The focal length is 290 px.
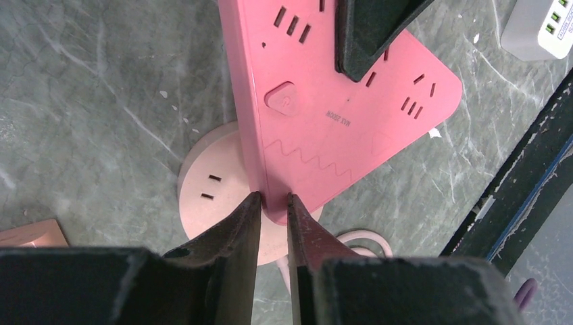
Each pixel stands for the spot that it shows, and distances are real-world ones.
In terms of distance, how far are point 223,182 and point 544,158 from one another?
37.9 cm

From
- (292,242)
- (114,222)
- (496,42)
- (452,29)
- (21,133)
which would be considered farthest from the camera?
(496,42)

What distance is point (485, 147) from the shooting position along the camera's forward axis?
30.0 cm

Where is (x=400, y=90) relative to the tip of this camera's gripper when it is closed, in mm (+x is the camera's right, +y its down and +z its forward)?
(66, -56, 2)

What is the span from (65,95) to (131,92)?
3.5cm

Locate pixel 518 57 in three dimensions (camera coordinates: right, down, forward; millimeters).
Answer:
(223, -102, 276)

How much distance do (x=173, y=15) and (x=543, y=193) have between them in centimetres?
44.0

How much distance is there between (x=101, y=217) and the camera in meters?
0.19

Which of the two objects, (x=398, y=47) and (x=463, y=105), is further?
(x=463, y=105)

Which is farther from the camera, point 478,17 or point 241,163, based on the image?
point 478,17

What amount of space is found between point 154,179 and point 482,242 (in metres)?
0.36

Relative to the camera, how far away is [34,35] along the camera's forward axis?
0.15 meters

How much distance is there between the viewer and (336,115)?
0.14 meters

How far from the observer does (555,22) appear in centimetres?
24.1

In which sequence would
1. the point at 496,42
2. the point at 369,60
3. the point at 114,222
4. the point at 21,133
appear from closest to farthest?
the point at 369,60 → the point at 21,133 → the point at 114,222 → the point at 496,42

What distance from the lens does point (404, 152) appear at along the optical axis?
264 millimetres

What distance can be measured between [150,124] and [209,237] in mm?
126

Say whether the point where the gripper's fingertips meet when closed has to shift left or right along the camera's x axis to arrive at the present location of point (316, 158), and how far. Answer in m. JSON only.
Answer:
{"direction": "right", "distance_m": 0.021}

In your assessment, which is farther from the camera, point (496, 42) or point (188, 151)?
point (496, 42)

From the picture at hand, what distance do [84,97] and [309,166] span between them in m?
0.14

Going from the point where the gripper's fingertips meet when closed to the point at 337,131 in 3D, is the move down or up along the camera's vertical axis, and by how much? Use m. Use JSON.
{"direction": "up", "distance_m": 0.034}

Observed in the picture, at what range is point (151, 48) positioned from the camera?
6.84 inches

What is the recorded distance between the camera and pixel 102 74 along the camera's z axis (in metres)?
0.17

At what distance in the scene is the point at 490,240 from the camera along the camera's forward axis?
0.35m

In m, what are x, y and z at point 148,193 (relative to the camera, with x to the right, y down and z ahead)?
(-0.093, 0.020, 0.197)

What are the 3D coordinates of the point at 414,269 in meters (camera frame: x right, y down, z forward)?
(0.015, 0.012, 0.033)

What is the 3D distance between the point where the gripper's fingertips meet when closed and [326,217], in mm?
117
